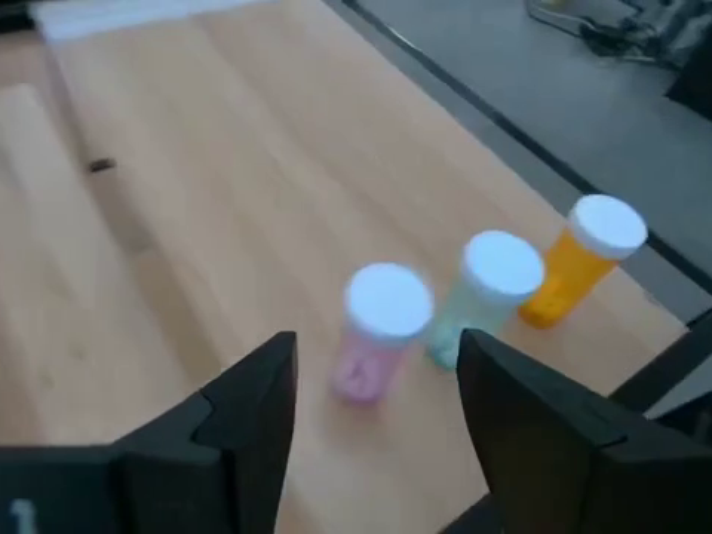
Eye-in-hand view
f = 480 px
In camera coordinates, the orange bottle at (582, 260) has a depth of 7.4 in.
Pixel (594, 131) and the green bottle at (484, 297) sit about 90.1 in from each other.
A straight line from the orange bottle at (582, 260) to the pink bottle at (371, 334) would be 3.7 in long.
